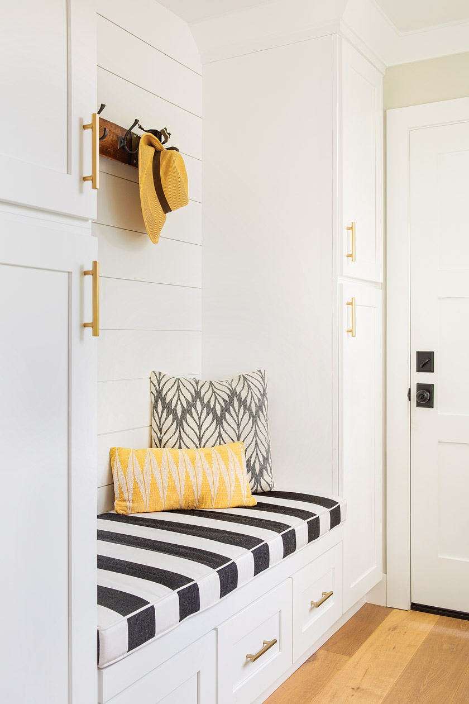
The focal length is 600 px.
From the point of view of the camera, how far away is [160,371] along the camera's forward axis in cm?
232

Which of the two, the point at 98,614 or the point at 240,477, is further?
the point at 240,477

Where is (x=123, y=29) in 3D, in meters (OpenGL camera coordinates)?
(-0.40, 1.15, -2.14)

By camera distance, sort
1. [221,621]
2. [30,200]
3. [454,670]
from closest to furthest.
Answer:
[30,200] < [221,621] < [454,670]

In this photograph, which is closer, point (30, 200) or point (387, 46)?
point (30, 200)

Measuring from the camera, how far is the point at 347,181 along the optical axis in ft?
7.61

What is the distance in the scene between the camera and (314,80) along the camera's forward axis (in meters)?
2.29

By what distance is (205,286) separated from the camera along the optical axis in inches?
100

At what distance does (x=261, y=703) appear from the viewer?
1843 mm

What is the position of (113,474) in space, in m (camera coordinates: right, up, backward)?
(-0.40, -0.41, -2.00)

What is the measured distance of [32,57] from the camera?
109cm

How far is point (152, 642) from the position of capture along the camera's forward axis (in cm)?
133

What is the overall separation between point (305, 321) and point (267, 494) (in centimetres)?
68

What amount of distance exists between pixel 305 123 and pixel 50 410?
1.68m

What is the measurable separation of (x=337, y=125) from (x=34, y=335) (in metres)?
1.62

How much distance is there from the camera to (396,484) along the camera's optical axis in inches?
104

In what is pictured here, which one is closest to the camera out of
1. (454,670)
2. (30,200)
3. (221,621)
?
(30,200)

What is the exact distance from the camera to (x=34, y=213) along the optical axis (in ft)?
3.63

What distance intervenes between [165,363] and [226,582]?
3.30ft

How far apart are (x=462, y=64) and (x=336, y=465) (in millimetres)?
1730

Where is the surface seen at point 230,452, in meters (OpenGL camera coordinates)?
(-0.01, -0.35, -2.11)

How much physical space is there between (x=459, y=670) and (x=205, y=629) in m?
1.11
